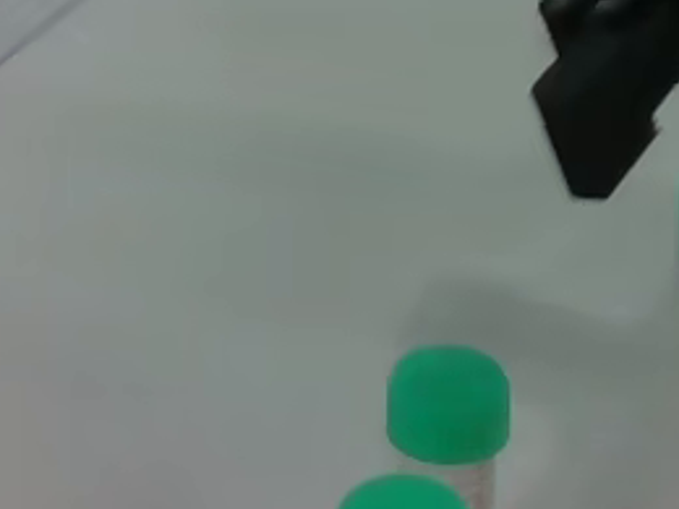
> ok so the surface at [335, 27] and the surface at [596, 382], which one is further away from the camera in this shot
surface at [335, 27]
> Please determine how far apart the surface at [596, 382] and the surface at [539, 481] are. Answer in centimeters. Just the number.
5.0
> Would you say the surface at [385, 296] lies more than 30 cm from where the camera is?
Yes.
